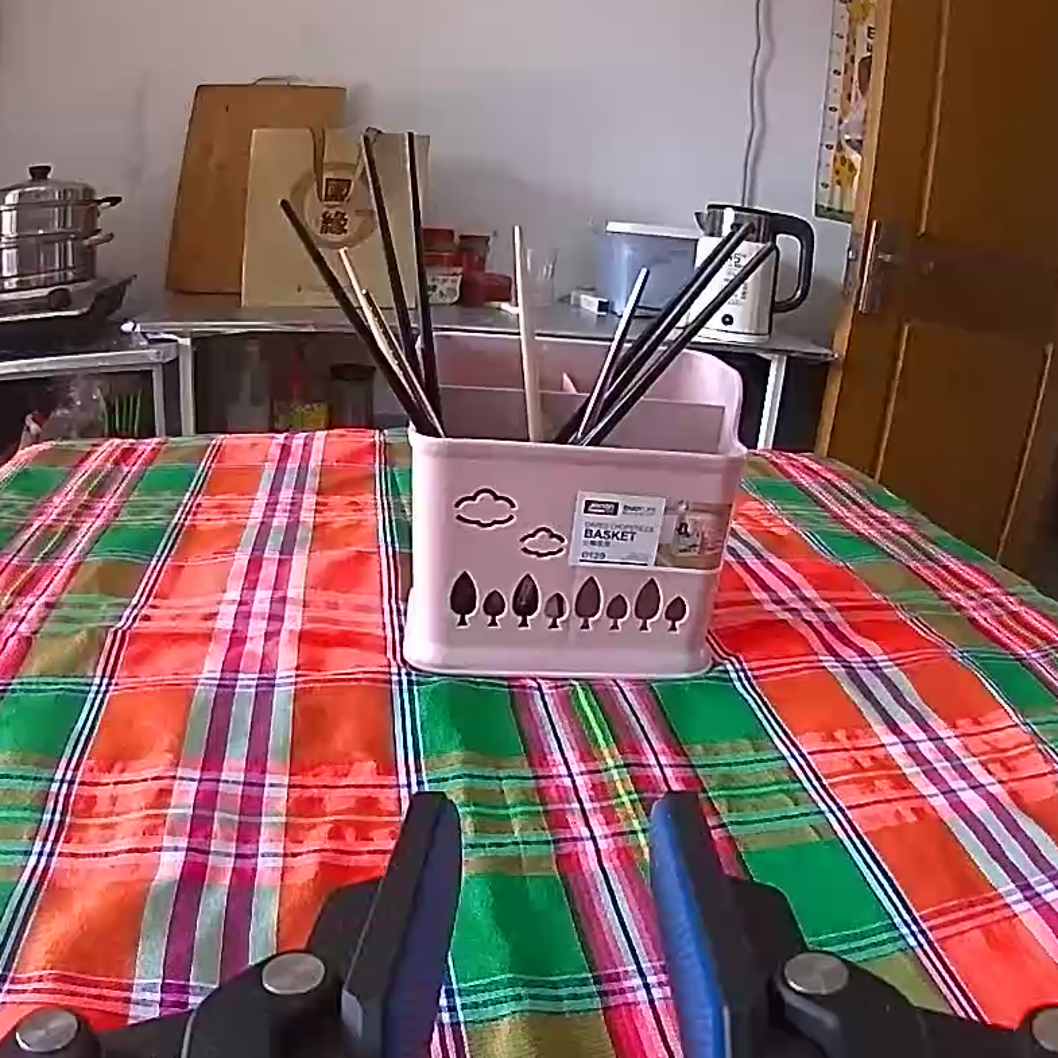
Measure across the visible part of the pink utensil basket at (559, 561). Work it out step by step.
Real size ~ 14.0 cm
Edge pixels: (412, 499), (730, 522)
Apparent size = sqrt((730 - 412)**2 + (522 - 499)**2) = 319 px
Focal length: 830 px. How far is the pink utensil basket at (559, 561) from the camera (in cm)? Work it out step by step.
Distance from the camera = focal length * real size / apparent size = 830 * 14.0 / 319 = 36.4 cm
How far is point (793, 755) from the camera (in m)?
0.342
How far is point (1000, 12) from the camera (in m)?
1.190
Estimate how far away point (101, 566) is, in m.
0.422
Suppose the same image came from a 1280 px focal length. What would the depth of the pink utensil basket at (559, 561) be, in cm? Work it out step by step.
Distance from the camera = focal length * real size / apparent size = 1280 * 14.0 / 319 = 56.2 cm
